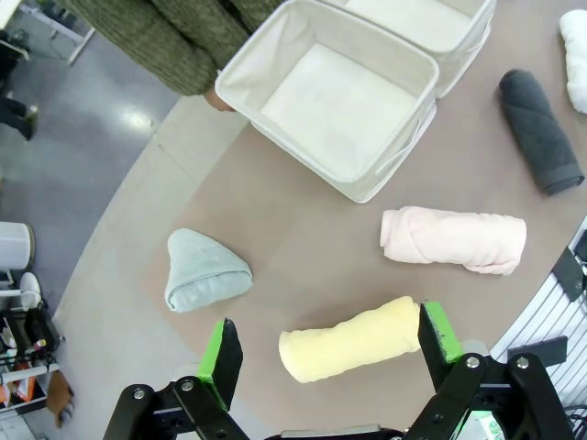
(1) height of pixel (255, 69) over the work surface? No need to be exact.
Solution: 88 mm.
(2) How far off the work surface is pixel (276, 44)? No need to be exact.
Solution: 86 mm.
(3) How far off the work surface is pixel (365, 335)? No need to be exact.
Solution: 72 mm.
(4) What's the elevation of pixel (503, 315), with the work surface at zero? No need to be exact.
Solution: 0 mm.
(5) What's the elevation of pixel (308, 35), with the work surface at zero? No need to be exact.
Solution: 38 mm.
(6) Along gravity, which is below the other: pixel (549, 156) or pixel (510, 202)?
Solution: Pixel (510, 202).
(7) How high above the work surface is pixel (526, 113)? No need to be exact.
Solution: 67 mm.
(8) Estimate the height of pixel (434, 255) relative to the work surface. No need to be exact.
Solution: 66 mm.
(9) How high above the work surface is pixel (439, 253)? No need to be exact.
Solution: 70 mm.
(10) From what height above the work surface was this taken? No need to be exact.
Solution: 543 mm.
